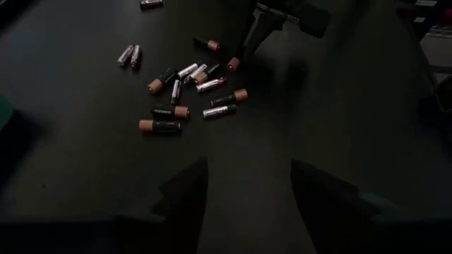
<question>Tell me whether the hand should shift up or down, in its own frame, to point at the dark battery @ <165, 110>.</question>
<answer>down</answer>
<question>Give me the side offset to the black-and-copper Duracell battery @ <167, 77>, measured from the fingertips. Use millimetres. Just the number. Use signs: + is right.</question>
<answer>-97</answer>
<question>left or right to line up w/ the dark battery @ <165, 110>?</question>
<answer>left</answer>
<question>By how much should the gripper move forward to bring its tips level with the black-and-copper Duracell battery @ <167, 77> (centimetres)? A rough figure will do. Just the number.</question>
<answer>23</answer>
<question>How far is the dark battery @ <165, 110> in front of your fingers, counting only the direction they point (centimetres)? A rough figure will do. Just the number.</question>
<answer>19</answer>
